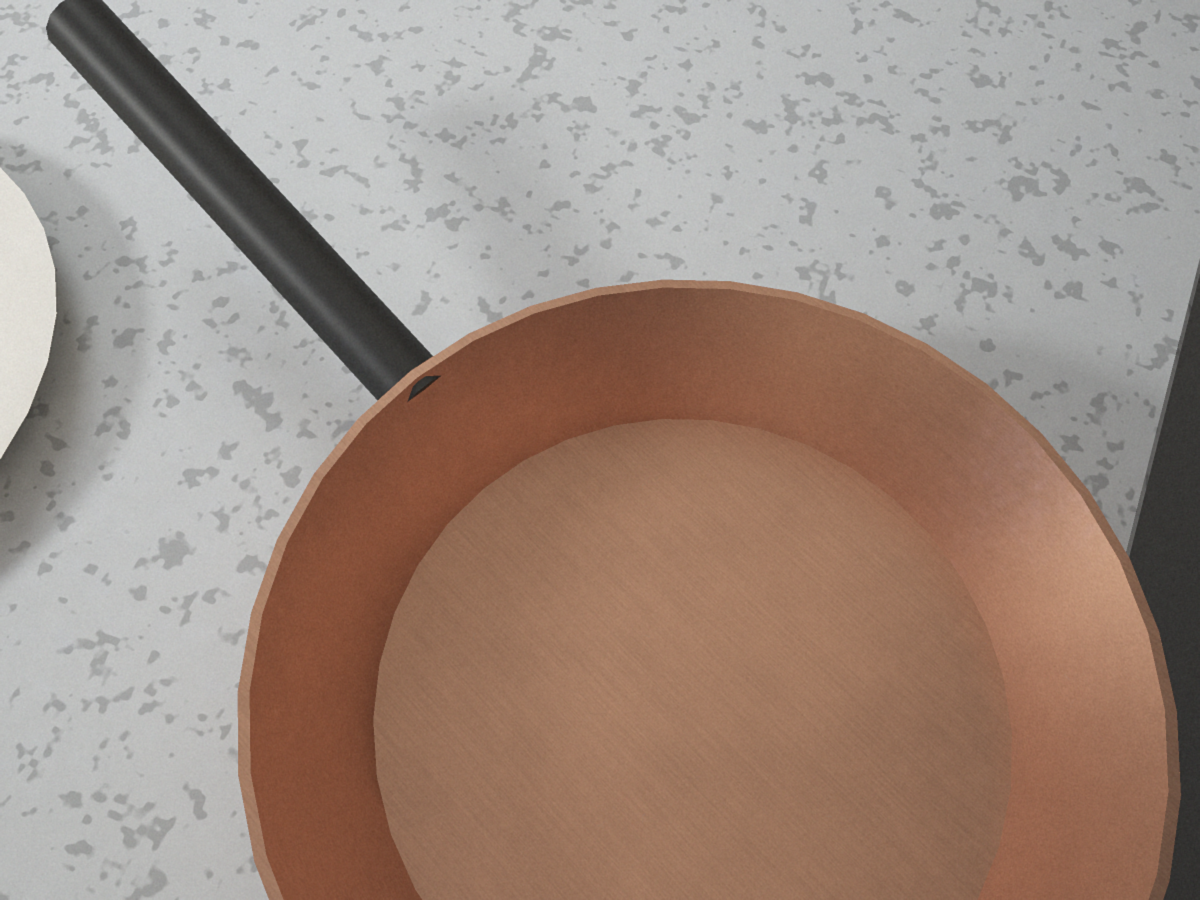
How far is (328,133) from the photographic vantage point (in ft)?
1.348

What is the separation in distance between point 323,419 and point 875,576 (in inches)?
7.34

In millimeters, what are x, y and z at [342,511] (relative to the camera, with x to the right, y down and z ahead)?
(-73, 18, 303)

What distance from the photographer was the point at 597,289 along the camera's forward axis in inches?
12.83

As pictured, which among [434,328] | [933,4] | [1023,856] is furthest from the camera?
[933,4]

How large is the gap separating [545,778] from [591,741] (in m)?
0.017

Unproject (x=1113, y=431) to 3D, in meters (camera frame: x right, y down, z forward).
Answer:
(0.173, -0.006, 0.357)

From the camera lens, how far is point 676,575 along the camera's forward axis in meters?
0.328

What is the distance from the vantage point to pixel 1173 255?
15.37 inches

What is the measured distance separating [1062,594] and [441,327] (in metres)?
0.217

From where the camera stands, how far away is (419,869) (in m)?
0.290

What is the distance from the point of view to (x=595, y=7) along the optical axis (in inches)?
17.46

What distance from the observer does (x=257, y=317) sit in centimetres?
37.3

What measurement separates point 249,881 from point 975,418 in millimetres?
245

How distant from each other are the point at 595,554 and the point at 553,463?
34 millimetres

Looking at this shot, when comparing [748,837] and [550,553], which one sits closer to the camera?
[748,837]

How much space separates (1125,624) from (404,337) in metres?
0.218

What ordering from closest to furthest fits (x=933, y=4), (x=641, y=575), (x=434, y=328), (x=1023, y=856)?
(x=1023, y=856), (x=641, y=575), (x=434, y=328), (x=933, y=4)

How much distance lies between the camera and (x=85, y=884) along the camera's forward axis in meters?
0.290

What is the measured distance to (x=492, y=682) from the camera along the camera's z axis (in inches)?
12.31

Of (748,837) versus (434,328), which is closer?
(748,837)

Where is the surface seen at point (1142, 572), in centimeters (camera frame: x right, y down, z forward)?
(42.2, 9.5, 82.6)
